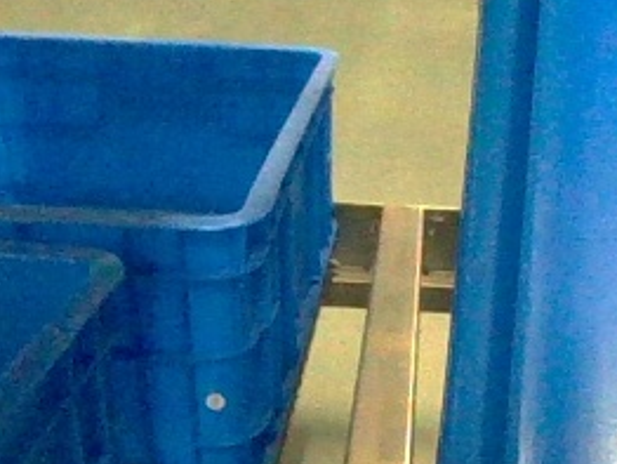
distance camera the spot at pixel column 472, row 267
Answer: 10.4 centimetres
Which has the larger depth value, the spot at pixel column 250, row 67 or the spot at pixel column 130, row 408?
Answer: The spot at pixel column 250, row 67
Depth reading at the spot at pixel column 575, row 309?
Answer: 7.7 centimetres
